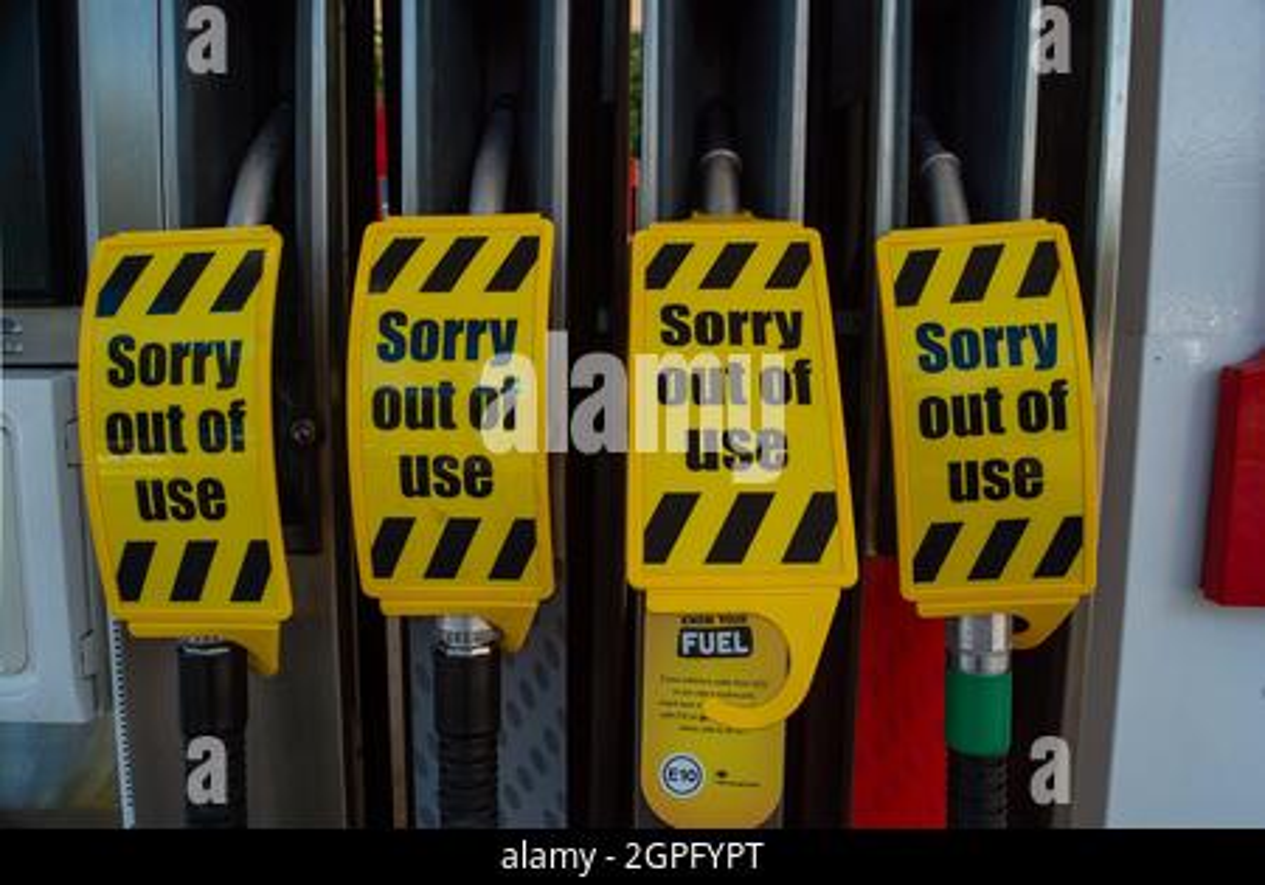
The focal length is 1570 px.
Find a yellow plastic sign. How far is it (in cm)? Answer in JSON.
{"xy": [740, 439], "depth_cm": 80.1}
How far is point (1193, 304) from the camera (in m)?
0.89
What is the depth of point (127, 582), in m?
0.84
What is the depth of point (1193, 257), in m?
0.89
